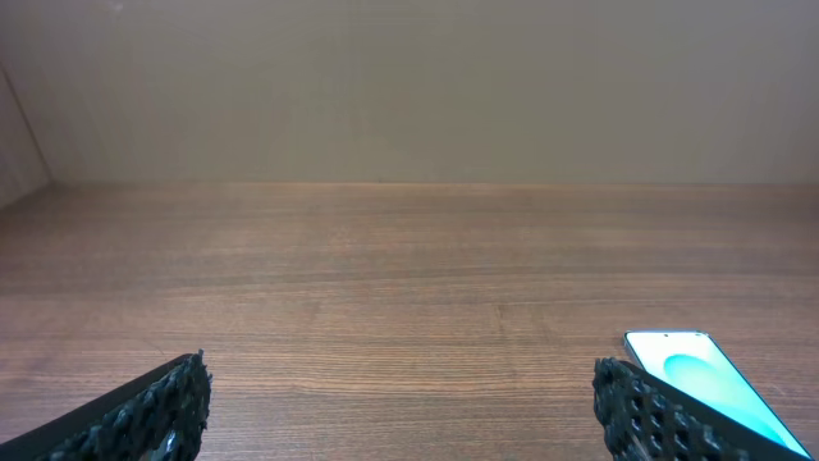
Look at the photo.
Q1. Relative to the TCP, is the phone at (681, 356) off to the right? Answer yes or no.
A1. Yes

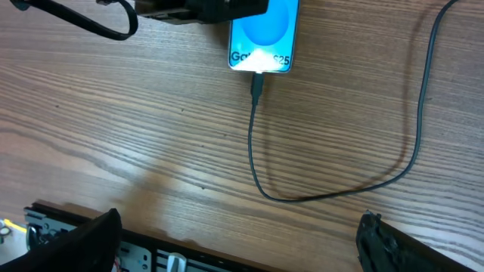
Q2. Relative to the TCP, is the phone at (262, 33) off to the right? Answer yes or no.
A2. Yes

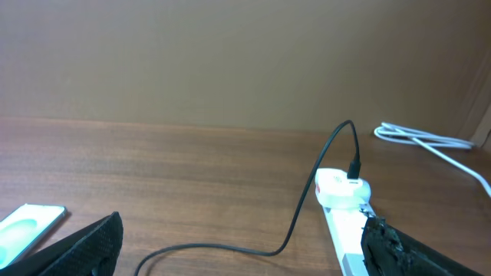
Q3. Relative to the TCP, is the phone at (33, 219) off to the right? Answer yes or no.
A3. No

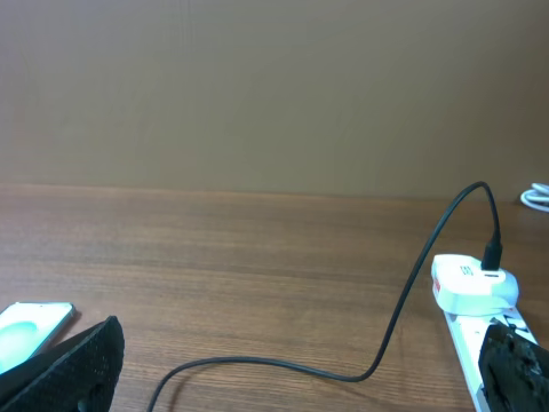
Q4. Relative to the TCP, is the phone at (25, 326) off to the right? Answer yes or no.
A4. No

